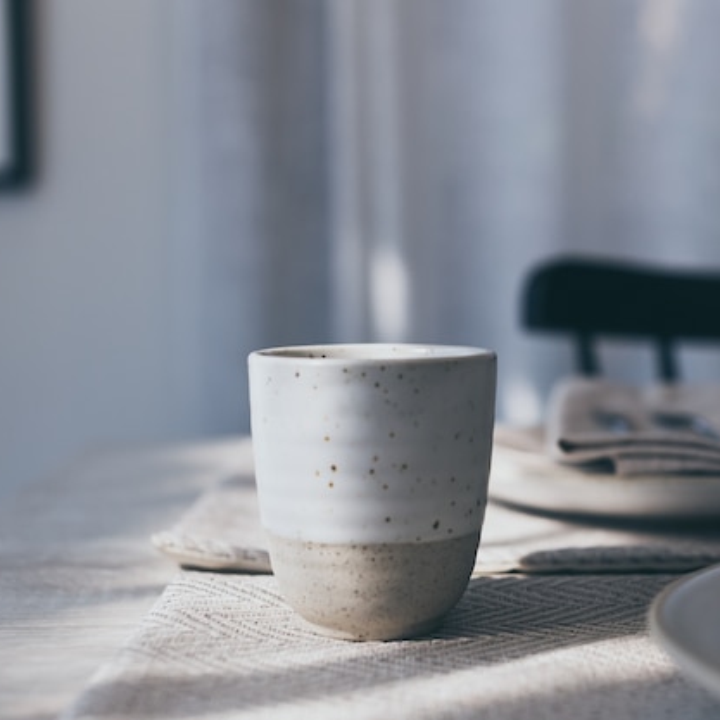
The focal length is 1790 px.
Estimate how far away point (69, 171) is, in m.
2.056
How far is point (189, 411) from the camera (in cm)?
205.6
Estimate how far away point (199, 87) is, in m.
1.979
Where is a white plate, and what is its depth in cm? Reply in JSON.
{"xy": [682, 491], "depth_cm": 85.8}
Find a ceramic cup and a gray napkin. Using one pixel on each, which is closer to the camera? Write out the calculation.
Ceramic cup: pixel (373, 479), depth ≈ 69.2 cm
Gray napkin: pixel (694, 430), depth ≈ 105.0 cm
Comparison: 69.2 < 105.0
Closer: ceramic cup
